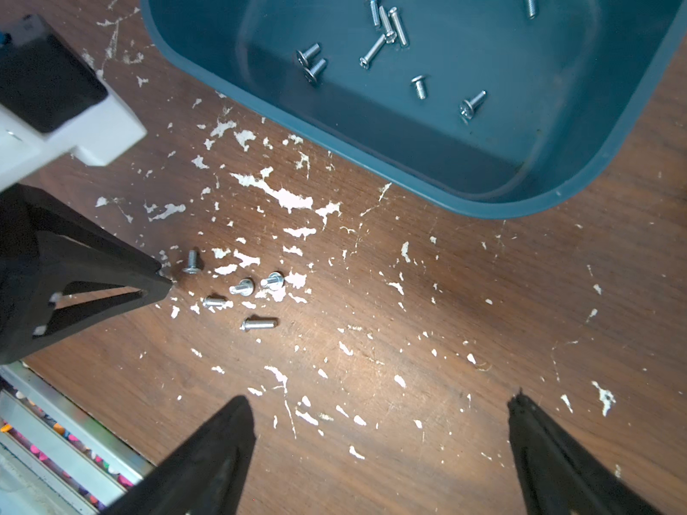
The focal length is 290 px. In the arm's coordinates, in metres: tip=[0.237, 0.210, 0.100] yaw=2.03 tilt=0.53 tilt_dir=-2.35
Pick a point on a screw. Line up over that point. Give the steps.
Screw: at (382, 38)
Where the gripper would land: (406, 340)
Gap right in the picture ~ -0.015 m
Gap up in the picture ~ 0.184 m
Picture right, in the arm's axes = (cos(yaw), sin(yaw)) = (cos(2.03), sin(2.03)) = (-0.443, 0.896)
Picture up, in the arm's axes = (-sin(yaw), cos(yaw)) = (-0.896, -0.443)
Move = gap right * picture right + gap up * picture up = -0.015 * (-0.443, 0.896) + 0.184 * (-0.896, -0.443) = (-0.158, -0.095) m
New position = tip + move = (0.237, 0.210) + (-0.158, -0.095) = (0.079, 0.115) m
Length of the move = sqrt((-0.158)**2 + (-0.095)**2) = 0.184 m
Lined up already (within 0.02 m)? 0.184 >= 0.02, so no
